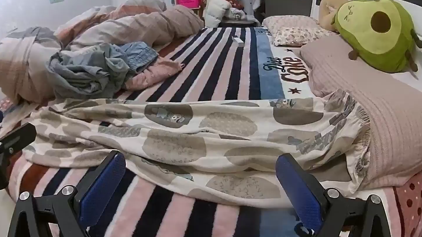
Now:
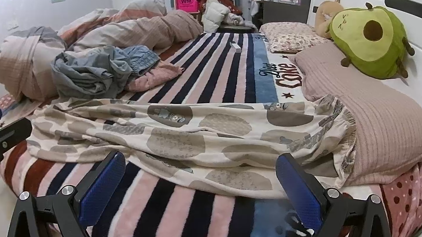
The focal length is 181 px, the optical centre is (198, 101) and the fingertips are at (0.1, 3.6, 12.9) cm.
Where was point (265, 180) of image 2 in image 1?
[273, 187]
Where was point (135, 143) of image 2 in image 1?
[130, 146]
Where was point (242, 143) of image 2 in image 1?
[247, 145]
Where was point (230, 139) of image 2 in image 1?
[233, 140]
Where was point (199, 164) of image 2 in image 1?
[200, 169]
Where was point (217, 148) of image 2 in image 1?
[219, 151]
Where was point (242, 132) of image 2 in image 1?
[247, 132]
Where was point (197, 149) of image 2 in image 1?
[198, 153]
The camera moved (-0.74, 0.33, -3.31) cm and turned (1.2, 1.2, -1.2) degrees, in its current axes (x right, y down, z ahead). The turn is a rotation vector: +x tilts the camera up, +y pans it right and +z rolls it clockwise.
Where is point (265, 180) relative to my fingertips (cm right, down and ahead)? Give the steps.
In image 1: (273, 187)
Lens distortion: too large to triangulate
Depth by eye: about 26.0 cm
Right of the camera: about 10.9 cm
Down from the camera: about 13.0 cm
Offset = (right, down, depth) - fingertips = (10.9, 13.0, 26.0) - (0.1, 3.6, 12.9) = (10.8, 9.4, 13.1) cm
Would the fingertips close on that exact spot? no
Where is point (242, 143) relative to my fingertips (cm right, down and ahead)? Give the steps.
In image 1: (247, 145)
Lens distortion: small
Without the rotation = (247, 145) rotated by (-1.2, -1.2, 1.2) degrees = (242, 150)
Disparity in y = 150 - 143 = 7 px, too small to triangulate
Depth by eye: about 31.3 cm
Right of the camera: about 7.9 cm
Down from the camera: about 7.6 cm
Offset = (right, down, depth) - fingertips = (7.9, 7.6, 31.3) - (0.1, 3.6, 12.9) = (7.8, 4.0, 18.4) cm
Would the fingertips close on that exact spot? no
